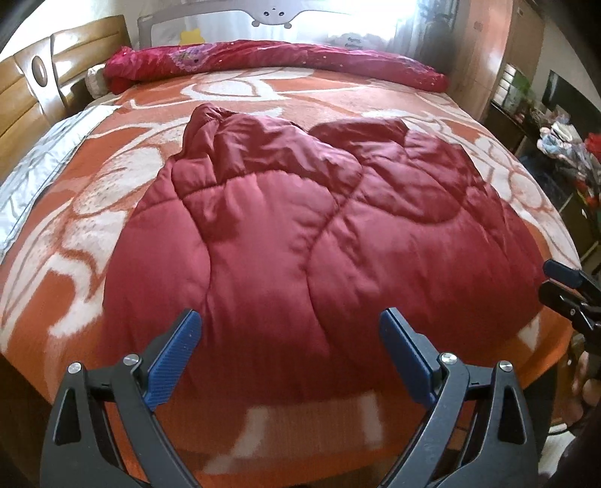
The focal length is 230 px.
Question: Could you estimate how far the rolled crimson quilt at (x=270, y=62) is from the camera? I need it in cm. Round it.
Answer: 78

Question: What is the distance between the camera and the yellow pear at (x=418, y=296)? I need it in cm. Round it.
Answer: no yellow pear visible

Question: Tell me the distance from the viewpoint to pixel (x=265, y=247). I need it in cm. Round it.
Answer: 14

Question: Depth of pixel (x=245, y=134) from the viewer? I need it in cm. Round it.
Answer: 22

